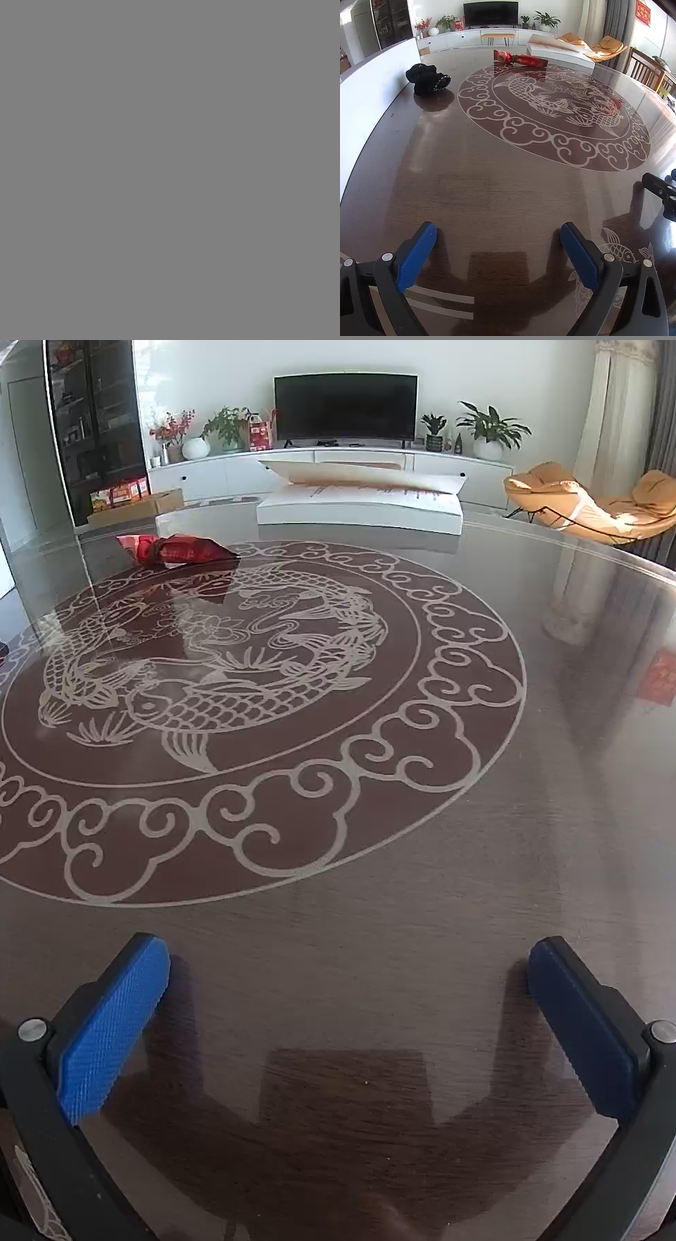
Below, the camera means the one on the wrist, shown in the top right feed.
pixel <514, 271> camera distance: 97 mm
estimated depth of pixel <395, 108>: 212 mm
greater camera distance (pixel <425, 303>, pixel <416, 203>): pixel <416, 203>
